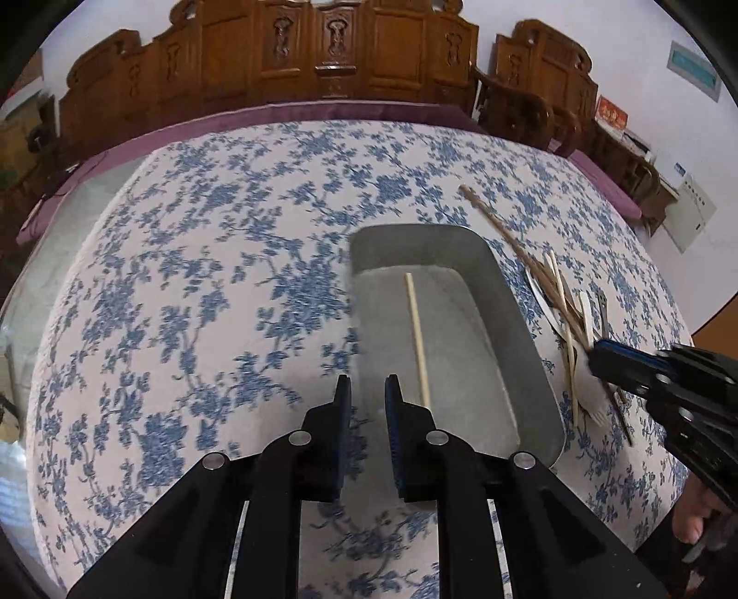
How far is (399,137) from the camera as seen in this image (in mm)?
452

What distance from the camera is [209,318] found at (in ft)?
0.738

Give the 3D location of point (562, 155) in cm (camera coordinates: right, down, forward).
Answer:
(62.1, -50.7, 64.5)

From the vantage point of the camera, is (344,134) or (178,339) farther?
(344,134)

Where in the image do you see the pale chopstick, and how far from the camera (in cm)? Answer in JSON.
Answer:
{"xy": [418, 338], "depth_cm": 23.0}

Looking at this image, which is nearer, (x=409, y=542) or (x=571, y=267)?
(x=409, y=542)

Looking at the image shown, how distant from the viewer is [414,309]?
0.806 ft

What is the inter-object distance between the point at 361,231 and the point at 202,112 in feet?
3.876

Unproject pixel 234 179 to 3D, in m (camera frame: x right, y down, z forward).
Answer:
(-0.193, -0.194, 0.342)

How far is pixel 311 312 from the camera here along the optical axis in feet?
0.781

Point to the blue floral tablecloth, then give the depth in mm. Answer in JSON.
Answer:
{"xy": [208, 276], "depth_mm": 249}

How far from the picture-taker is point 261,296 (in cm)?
24.1

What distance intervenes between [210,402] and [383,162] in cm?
38.6

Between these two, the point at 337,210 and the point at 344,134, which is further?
the point at 344,134

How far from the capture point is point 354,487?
168mm

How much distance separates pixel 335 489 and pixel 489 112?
1185 millimetres

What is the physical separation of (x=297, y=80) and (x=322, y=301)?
1.092 meters

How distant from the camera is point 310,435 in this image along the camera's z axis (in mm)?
81

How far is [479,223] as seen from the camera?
0.328 meters
